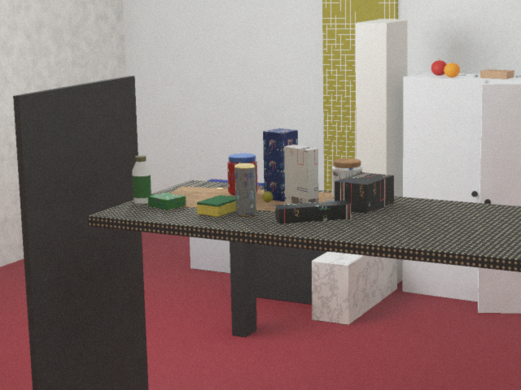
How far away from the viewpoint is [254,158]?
10.422ft

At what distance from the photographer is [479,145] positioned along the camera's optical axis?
480.8cm

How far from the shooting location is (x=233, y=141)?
6.20m

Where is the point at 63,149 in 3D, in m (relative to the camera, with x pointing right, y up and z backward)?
(-0.556, 0.130, -3.180)

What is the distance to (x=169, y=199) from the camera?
301.7cm

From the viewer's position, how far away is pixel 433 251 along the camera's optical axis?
2541mm

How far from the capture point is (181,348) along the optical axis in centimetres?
444.1

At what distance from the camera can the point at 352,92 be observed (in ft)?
18.84

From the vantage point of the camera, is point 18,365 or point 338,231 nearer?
point 338,231

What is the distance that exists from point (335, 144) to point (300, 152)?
9.529 feet

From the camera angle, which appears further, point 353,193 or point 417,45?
point 417,45

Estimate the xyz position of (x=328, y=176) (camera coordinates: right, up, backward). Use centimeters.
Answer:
(35.7, 9.6, -589.7)

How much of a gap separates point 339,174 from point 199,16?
326.9 cm

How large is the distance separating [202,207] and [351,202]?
1.281ft

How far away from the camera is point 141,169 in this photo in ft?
10.15

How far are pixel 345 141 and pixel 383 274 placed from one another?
1.04 meters

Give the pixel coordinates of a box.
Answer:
(365,191)
